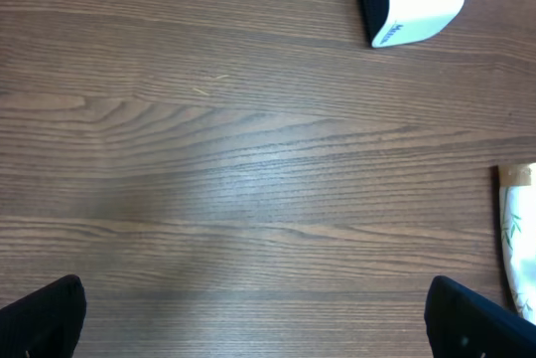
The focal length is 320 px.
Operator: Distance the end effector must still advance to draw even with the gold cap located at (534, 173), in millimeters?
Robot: 252 mm forward.
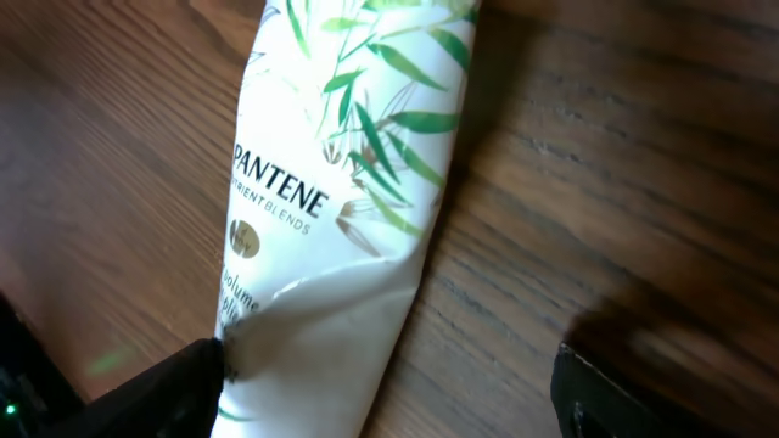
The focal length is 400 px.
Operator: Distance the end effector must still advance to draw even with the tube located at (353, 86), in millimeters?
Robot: 10 mm forward.
